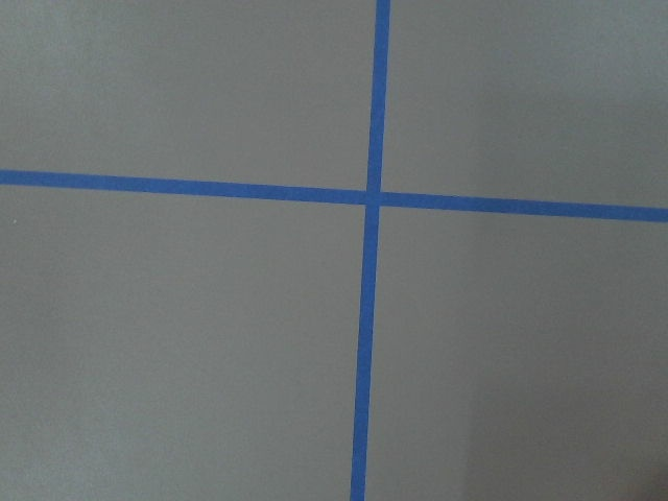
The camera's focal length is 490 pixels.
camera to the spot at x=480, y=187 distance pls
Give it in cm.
34.0
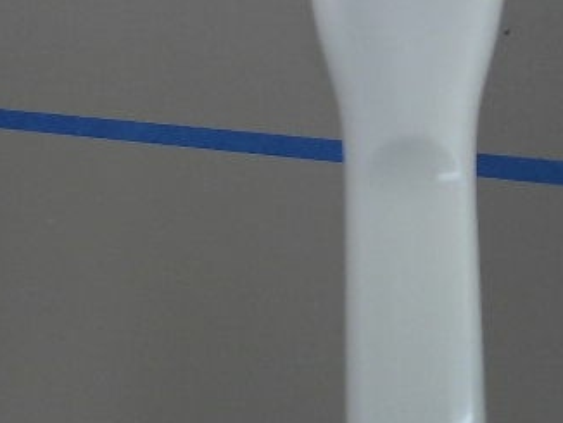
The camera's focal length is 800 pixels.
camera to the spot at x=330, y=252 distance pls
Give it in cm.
35.3
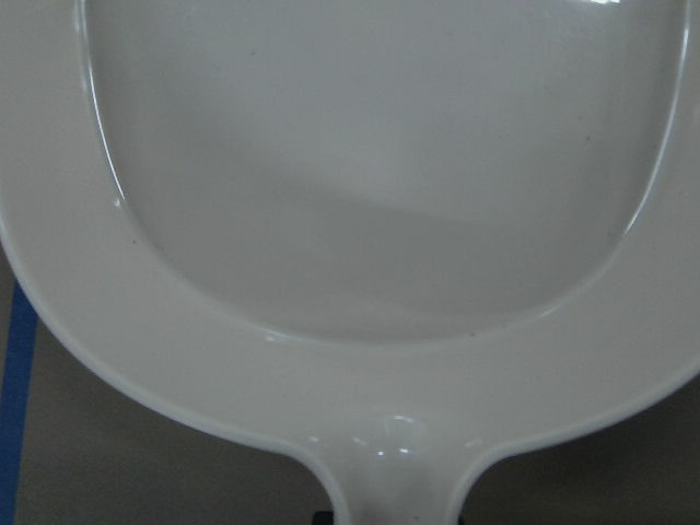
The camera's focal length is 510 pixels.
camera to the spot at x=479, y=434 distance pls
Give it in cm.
14.1
